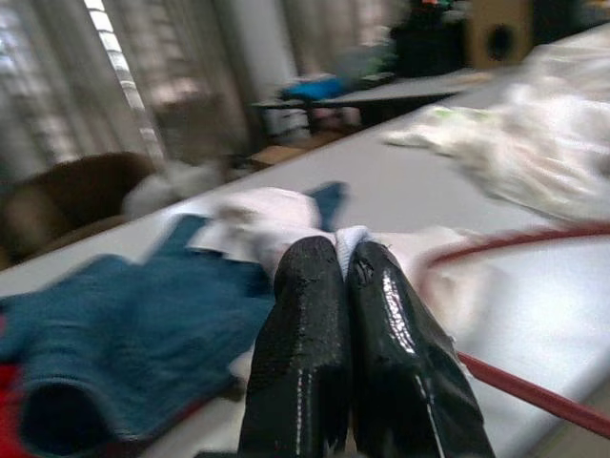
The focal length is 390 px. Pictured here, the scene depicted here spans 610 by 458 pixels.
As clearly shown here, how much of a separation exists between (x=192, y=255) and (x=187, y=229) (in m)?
0.054

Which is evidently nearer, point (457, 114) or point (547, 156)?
point (547, 156)

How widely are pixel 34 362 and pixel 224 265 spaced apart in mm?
236

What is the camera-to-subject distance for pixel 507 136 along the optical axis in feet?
1.711

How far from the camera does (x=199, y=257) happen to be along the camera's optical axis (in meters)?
0.442

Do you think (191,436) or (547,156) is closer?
(191,436)

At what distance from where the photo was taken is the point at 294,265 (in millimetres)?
80

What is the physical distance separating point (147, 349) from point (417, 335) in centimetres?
23.2

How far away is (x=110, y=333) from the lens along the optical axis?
0.226m

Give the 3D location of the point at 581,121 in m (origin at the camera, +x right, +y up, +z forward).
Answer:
(0.338, 0.137, 0.475)

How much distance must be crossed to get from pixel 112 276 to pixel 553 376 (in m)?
0.303

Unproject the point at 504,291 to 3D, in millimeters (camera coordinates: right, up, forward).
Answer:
(153, -47, 301)

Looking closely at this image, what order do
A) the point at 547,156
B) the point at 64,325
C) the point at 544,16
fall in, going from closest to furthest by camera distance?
the point at 64,325
the point at 547,156
the point at 544,16

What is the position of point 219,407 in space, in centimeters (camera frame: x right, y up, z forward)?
(-6.1, -12.0, 26.2)

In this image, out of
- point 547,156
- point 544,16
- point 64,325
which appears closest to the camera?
point 64,325

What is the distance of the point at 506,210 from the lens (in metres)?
0.421

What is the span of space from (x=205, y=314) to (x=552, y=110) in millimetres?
514

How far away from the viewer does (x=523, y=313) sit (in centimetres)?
27.7

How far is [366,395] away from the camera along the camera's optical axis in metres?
0.062

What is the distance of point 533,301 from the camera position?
0.937ft

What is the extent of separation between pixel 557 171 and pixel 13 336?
48.7 cm

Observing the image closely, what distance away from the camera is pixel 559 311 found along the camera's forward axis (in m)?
0.271
